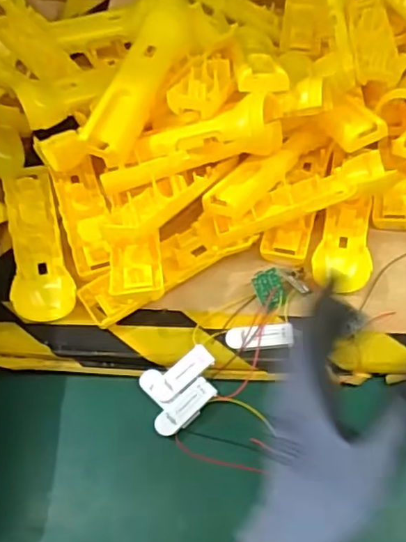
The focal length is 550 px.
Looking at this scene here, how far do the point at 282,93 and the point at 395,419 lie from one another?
0.304 metres

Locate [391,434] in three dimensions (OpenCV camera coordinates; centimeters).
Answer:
(10.2, 8.8, 28.0)

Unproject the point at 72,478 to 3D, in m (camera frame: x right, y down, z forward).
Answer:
(-0.106, 0.169, 0.437)

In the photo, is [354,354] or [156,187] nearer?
[354,354]

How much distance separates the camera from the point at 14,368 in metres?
0.485

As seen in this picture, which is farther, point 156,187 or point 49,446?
point 156,187

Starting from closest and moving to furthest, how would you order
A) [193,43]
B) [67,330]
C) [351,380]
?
1. [351,380]
2. [67,330]
3. [193,43]

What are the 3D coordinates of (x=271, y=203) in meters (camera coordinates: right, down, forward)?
(0.065, -0.059, 0.522)

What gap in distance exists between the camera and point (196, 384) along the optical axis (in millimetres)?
455

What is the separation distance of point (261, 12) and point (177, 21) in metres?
0.151

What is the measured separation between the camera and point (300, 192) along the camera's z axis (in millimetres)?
508

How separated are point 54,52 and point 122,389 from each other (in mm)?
367

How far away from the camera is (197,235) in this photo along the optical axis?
1.714 feet

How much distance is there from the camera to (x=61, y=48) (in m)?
0.645

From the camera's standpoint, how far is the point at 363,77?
538 mm

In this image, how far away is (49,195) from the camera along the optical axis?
56.2 centimetres

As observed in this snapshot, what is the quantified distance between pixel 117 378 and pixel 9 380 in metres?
0.090

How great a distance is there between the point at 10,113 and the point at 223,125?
23.9 centimetres

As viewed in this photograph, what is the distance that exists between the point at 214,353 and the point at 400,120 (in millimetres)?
297

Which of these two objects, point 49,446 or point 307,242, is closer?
point 49,446

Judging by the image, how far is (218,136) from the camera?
19.28 inches

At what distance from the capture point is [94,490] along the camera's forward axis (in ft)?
1.407

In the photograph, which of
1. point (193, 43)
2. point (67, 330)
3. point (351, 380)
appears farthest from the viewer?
point (193, 43)
